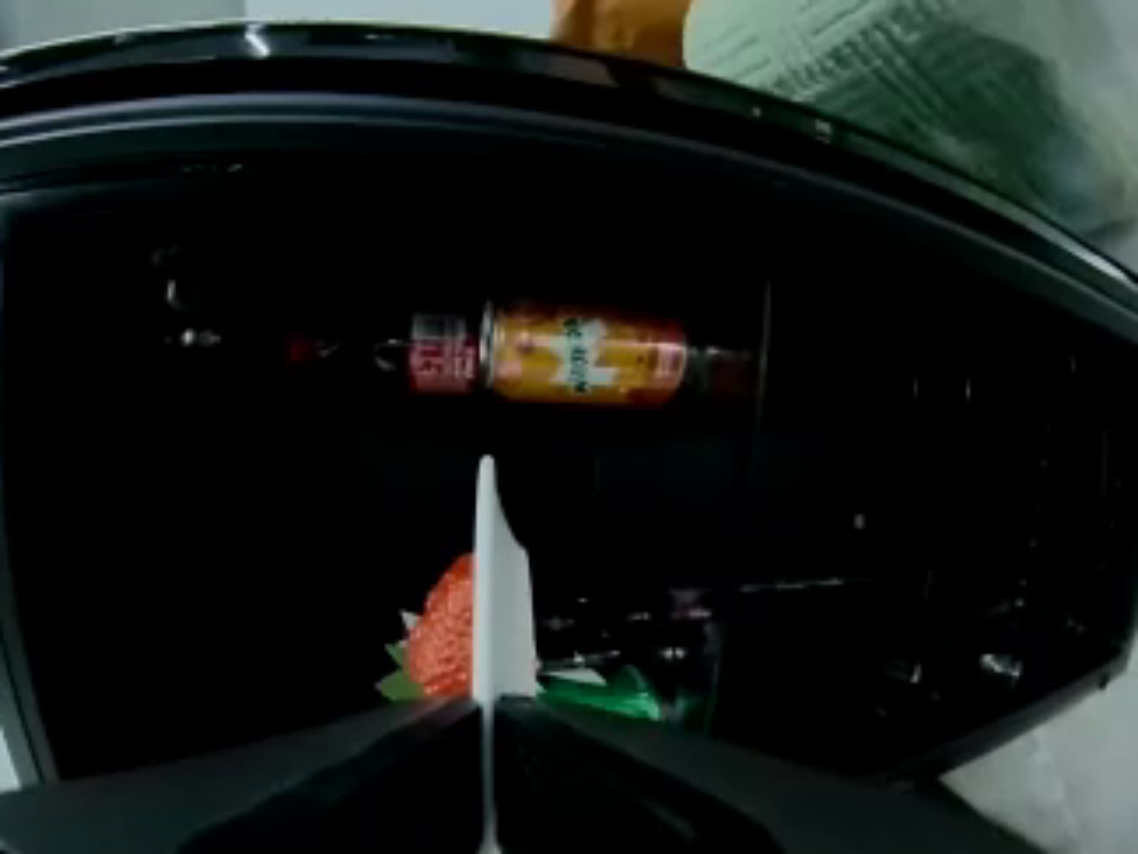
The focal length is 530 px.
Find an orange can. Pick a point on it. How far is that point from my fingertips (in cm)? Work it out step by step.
Where the fingertips would meet: pixel (464, 699), depth: about 10.7 cm
Orange can: pixel (544, 355), depth: about 27.3 cm
Forward = object depth - fingertip depth = 27.3 - 10.7 = 16.6 cm
Right of the fingertips: about 3.2 cm
Down from the fingertips: about -10.3 cm
Straight-line distance = sqrt(forward^2 + right^2 + down^2) = sqrt(16.6^2 + 3.2^2 + (-10.3)^2) = 19.8 cm
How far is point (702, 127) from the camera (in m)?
0.152
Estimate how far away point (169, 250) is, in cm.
21.3
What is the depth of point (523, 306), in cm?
27.4
